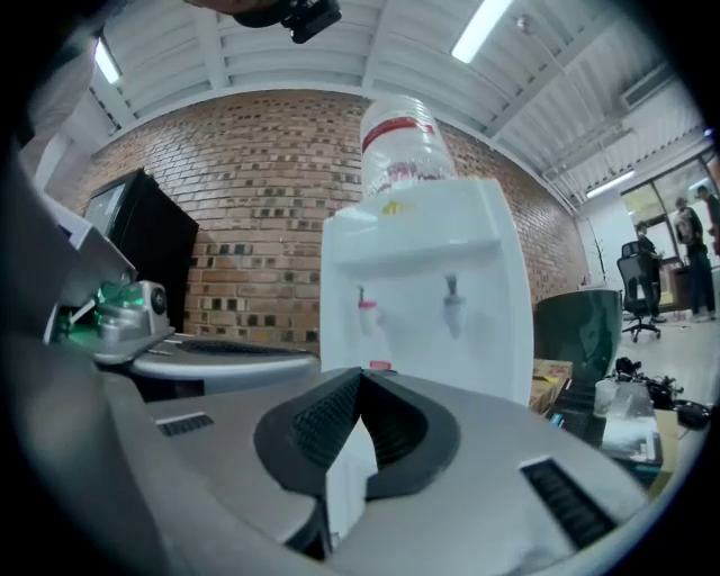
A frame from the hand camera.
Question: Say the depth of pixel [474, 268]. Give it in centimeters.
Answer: Measured from the camera, pixel [474, 268] is 18.8 cm away.

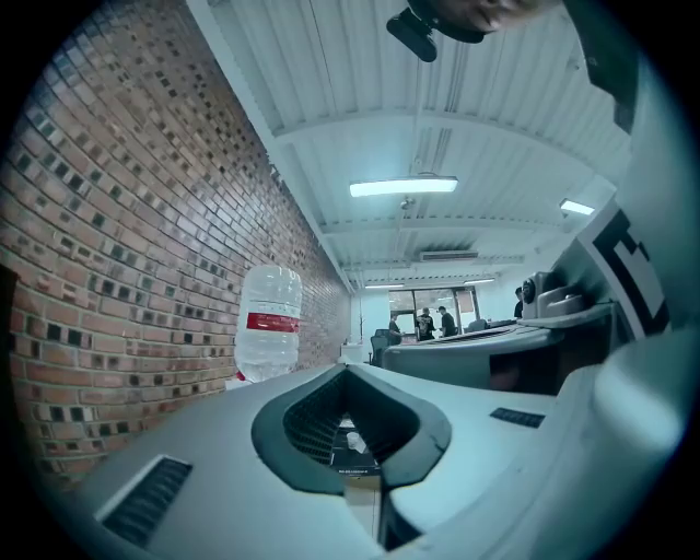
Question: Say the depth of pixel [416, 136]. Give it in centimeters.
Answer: Measured from the camera, pixel [416, 136] is 132.1 cm away.

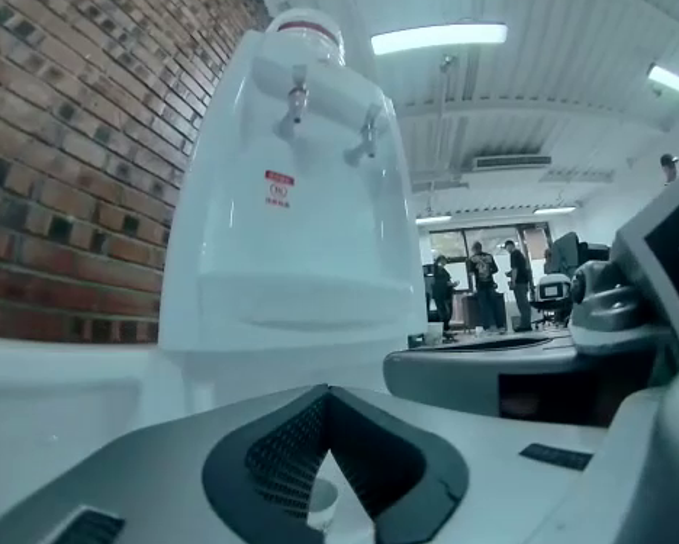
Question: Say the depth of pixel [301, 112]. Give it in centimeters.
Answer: Measured from the camera, pixel [301, 112] is 20.4 cm away.

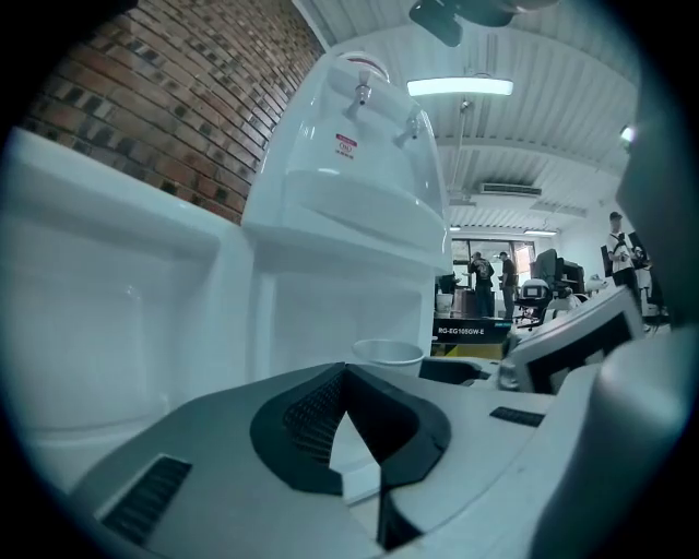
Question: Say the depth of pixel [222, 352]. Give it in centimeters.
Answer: Measured from the camera, pixel [222, 352] is 10.1 cm away.

